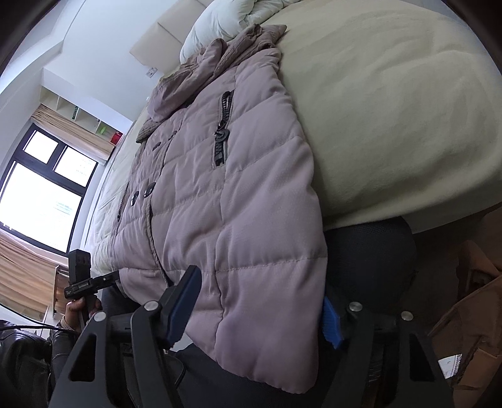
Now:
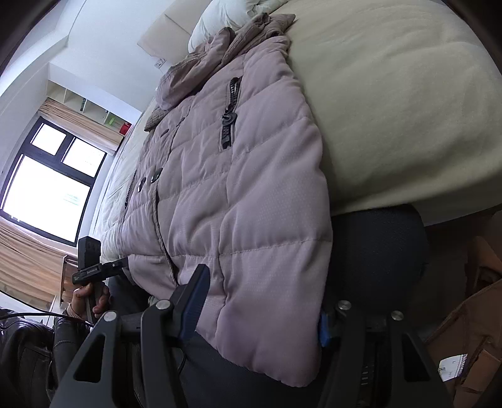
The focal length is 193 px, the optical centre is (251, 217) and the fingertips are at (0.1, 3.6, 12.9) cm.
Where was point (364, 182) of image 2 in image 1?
[354, 198]
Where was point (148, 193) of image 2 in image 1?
[141, 207]
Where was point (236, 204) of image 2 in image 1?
[231, 222]
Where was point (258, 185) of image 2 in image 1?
[252, 204]
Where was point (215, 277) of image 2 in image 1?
[212, 292]
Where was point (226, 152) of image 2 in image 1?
[220, 169]
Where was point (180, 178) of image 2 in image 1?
[174, 193]
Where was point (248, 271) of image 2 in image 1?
[245, 288]
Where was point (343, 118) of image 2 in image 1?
[334, 136]
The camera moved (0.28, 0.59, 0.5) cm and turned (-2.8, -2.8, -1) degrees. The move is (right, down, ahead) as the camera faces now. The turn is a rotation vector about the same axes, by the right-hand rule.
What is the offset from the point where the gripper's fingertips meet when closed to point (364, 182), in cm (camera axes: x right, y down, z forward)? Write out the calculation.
In image 1: (354, 198)
Lens distortion: too large to triangulate
Estimated depth ≈ 11.2 cm
Right of the camera ≈ 7.5 cm
Down from the camera ≈ -2.4 cm
From the fingertips = (right, down, depth) − fingertips = (7.5, -2.4, 11.2) − (0.1, 3.6, 12.9) = (7.4, -6.0, -1.7) cm
If I closed now, would that point be between the fingertips? no
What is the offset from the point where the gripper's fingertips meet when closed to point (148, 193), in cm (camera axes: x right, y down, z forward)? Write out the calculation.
In image 1: (141, 207)
Lens distortion: too large to triangulate
Estimated depth ≈ 25.2 cm
Right of the camera ≈ -15.2 cm
Down from the camera ≈ -3.5 cm
From the fingertips = (right, down, depth) − fingertips = (-15.2, -3.5, 25.2) − (0.1, 3.6, 12.9) = (-15.3, -7.1, 12.3) cm
If I closed now, would that point be between the fingertips? no
